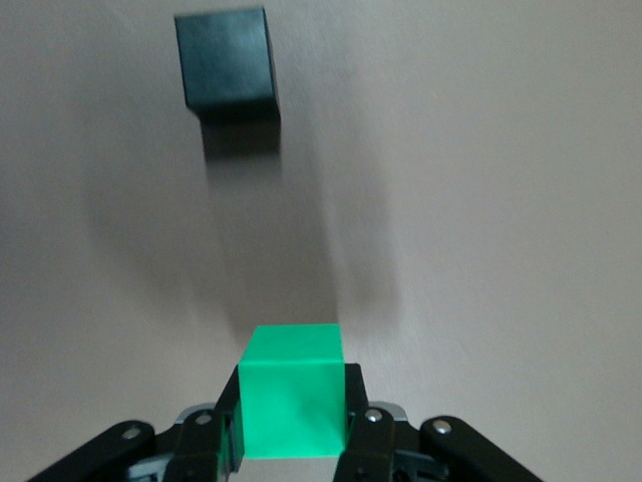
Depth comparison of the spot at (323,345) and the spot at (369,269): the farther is the spot at (369,269).
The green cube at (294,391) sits 12 centimeters from the camera.
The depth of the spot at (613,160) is 18 centimeters.
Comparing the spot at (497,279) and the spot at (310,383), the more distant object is the spot at (497,279).
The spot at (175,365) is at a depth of 18 centimeters.
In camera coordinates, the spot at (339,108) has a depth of 18 centimeters.
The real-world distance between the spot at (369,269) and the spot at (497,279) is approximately 6 centimeters.
